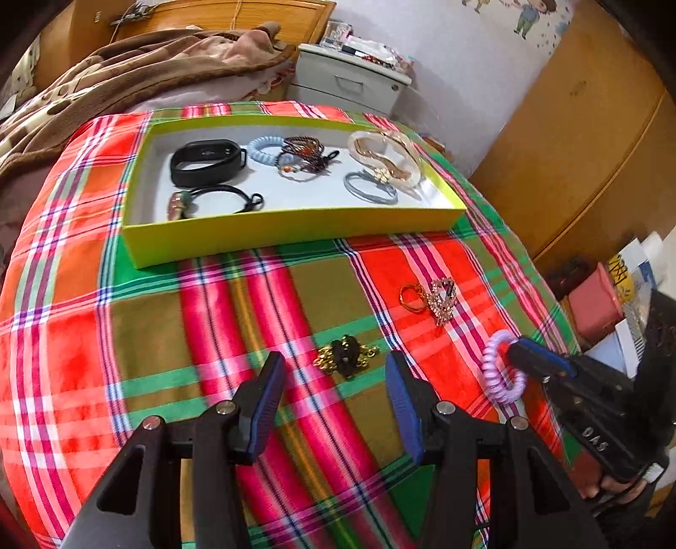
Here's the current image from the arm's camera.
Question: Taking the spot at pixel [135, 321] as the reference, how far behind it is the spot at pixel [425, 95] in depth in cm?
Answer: approximately 86.2 cm

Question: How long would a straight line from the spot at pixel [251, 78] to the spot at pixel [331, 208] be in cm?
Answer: approximately 66.6 cm

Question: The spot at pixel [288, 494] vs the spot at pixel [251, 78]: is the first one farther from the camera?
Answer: no

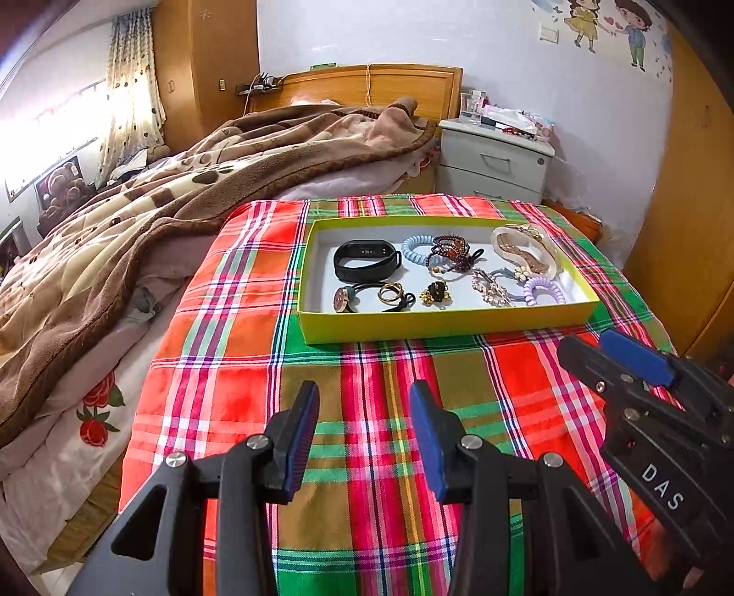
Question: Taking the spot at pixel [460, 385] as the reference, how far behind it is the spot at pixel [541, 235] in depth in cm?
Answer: approximately 7.4 cm

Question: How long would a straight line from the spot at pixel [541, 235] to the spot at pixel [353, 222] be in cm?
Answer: approximately 21.1 cm

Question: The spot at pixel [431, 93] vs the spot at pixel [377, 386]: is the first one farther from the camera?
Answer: yes

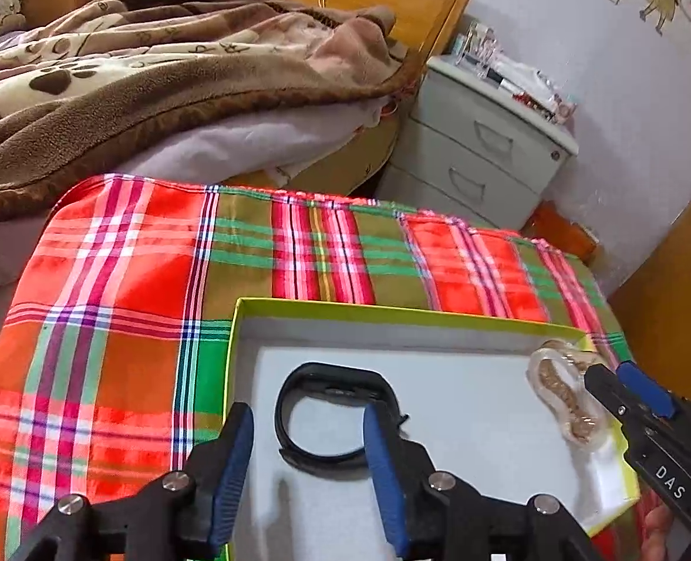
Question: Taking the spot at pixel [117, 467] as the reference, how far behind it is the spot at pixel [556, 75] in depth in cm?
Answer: approximately 79.6 cm

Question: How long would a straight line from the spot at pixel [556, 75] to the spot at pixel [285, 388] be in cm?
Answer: approximately 129.9 cm

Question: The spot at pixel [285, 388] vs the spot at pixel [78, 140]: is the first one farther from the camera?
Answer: no

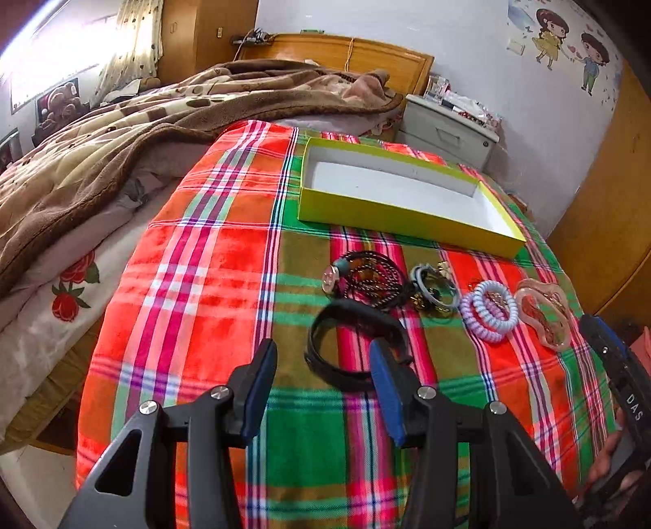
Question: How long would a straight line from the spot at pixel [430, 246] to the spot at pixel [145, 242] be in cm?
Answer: approximately 26.8 cm

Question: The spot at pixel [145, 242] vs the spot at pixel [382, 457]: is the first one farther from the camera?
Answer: yes

